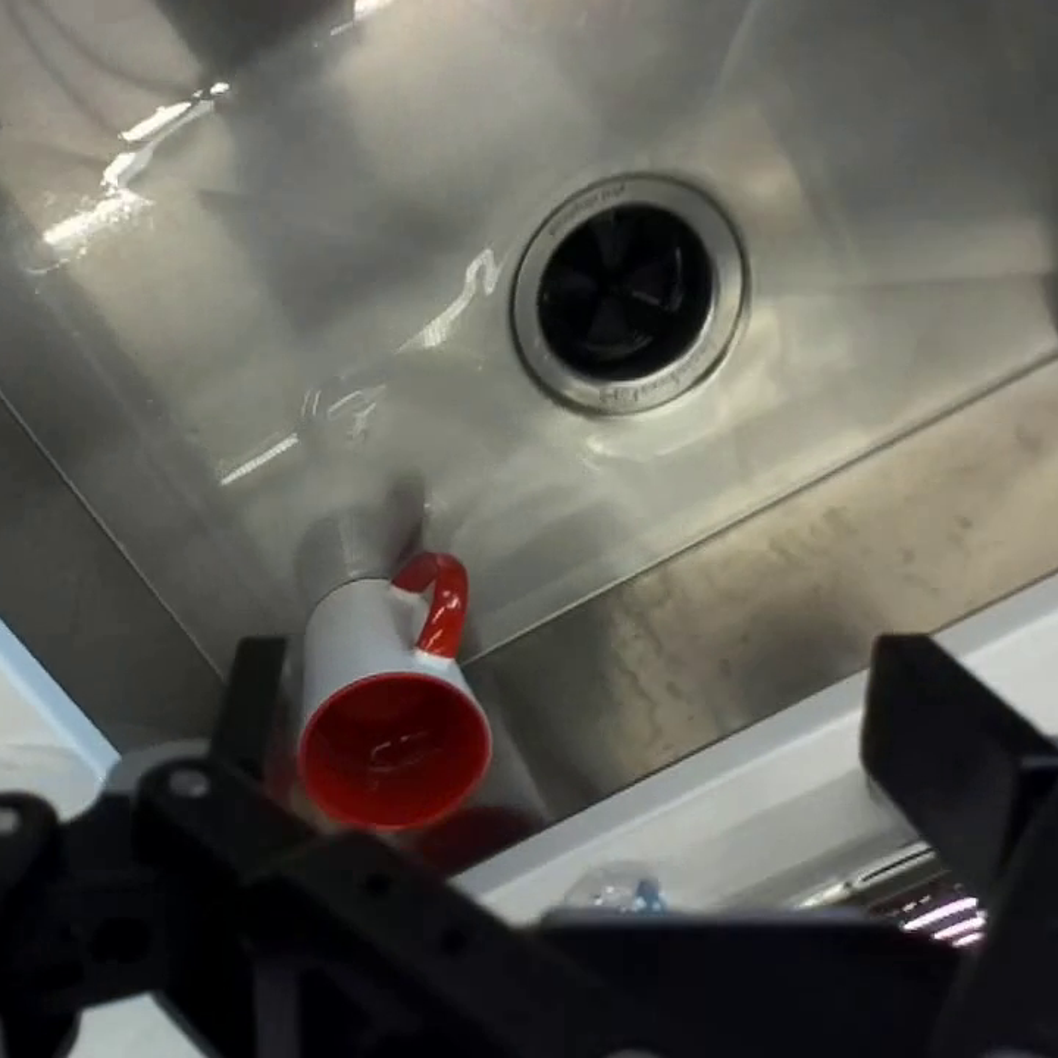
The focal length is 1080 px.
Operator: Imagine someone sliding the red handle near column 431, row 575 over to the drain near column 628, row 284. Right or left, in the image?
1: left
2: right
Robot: 2
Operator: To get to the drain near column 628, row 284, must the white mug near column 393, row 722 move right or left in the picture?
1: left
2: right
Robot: 2
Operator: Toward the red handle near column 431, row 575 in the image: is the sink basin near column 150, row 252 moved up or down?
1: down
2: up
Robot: 1
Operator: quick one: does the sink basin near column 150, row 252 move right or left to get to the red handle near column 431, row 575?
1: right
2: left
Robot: 1
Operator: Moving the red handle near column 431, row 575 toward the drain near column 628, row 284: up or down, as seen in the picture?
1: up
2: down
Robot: 1
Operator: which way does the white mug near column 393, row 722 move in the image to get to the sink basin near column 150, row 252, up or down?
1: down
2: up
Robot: 2
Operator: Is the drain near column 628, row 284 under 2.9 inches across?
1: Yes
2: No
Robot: 2
